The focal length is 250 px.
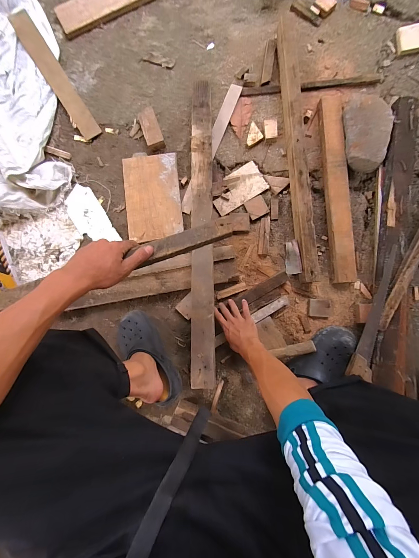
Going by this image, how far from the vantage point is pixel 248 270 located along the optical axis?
0.760 m

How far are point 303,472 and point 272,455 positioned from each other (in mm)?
115

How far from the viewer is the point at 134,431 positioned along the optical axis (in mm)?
400

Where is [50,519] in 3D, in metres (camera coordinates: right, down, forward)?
(-0.199, 0.303, 0.314)

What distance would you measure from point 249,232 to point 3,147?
737mm

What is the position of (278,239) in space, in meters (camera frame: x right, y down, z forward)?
(0.214, -0.123, 0.775)

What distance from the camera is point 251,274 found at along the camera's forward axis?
75.8cm

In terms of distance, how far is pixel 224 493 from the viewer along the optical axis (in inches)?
14.34

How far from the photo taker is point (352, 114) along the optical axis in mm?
705

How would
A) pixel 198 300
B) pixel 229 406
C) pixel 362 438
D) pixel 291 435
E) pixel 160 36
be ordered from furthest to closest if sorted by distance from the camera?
pixel 160 36 → pixel 229 406 → pixel 198 300 → pixel 362 438 → pixel 291 435

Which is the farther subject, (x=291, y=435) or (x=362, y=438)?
(x=362, y=438)

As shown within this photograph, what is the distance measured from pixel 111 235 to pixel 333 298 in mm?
707

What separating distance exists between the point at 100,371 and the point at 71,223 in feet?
1.751

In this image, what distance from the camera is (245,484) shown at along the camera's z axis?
0.371m

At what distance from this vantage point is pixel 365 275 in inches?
29.32

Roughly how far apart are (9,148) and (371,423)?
1.107 m

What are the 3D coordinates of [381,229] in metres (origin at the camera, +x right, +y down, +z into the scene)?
(0.480, -0.137, 0.698)

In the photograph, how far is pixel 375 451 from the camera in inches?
16.19

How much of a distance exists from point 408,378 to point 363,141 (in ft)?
2.225

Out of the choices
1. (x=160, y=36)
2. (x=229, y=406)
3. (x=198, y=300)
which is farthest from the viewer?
(x=160, y=36)

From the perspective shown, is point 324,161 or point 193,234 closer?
point 193,234

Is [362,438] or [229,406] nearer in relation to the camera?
[362,438]

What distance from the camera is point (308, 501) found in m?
0.259
